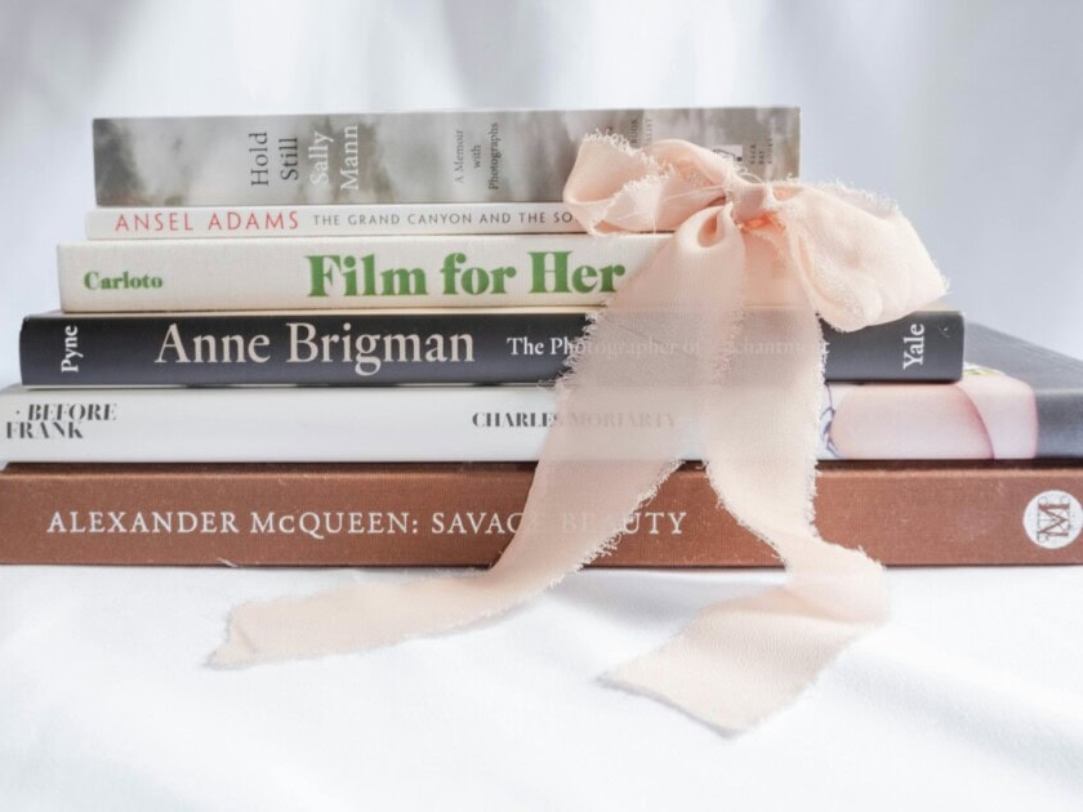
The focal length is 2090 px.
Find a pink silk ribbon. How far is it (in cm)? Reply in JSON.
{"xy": [667, 404], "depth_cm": 66.2}
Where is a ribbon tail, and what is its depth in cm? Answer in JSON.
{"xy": [567, 476], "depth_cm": 66.3}
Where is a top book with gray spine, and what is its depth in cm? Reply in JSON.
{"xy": [402, 154], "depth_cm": 69.0}
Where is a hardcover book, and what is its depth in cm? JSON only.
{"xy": [401, 347], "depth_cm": 67.0}
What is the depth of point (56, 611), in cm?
64.6
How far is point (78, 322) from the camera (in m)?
0.67
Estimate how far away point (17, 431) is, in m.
0.68
